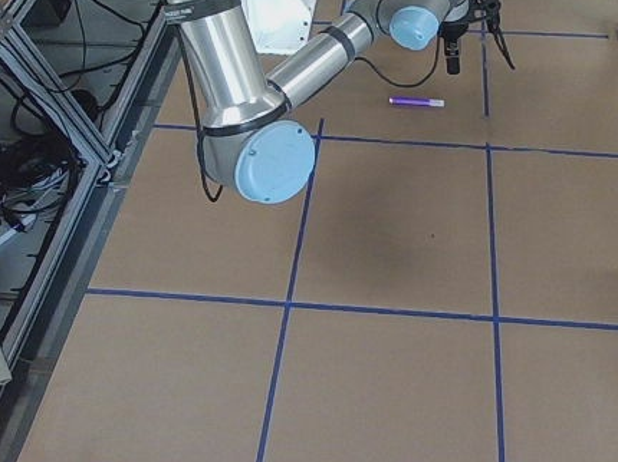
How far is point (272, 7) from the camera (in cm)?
139.8
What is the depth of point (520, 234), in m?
1.111
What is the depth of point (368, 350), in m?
0.972
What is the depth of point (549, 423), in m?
0.908
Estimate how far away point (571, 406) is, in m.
0.920
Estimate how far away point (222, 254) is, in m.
1.085
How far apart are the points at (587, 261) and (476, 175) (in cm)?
29.2
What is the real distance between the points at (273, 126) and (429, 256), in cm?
52.0
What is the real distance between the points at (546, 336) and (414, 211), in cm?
35.7
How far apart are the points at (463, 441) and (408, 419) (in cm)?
9.7
